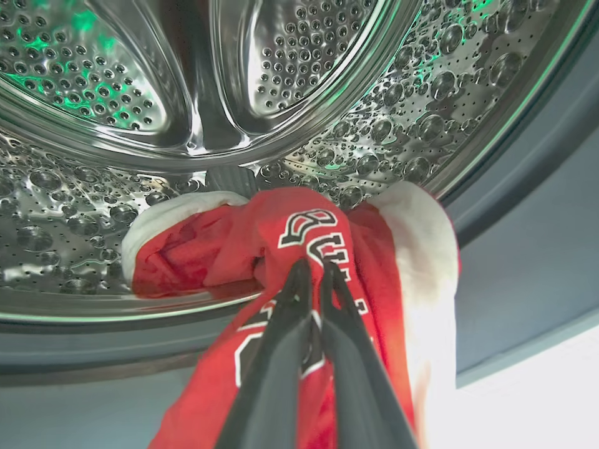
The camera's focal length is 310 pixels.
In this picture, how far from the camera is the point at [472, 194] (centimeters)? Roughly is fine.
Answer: 13 centimeters
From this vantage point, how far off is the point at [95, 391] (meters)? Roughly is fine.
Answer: 0.13 meters
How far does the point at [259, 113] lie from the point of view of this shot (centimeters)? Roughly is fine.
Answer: 35 centimeters
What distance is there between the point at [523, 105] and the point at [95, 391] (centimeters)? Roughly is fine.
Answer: 21 centimeters
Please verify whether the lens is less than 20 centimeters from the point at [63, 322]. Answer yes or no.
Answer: yes
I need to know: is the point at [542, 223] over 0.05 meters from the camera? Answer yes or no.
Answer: yes
